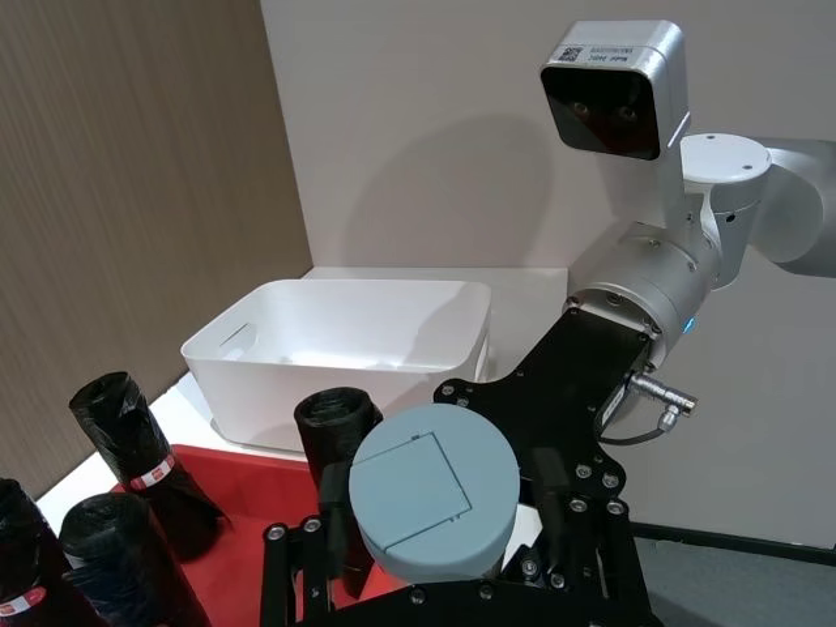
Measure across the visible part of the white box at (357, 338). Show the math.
Actual size: about 32.5 cm
Opposite edges: (206, 395), (488, 290)
Apparent size = sqrt((488 - 206)^2 + (395 - 290)^2) = 301 px
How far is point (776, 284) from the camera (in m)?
0.859
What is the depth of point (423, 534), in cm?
14.5
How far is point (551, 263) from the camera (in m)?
0.909
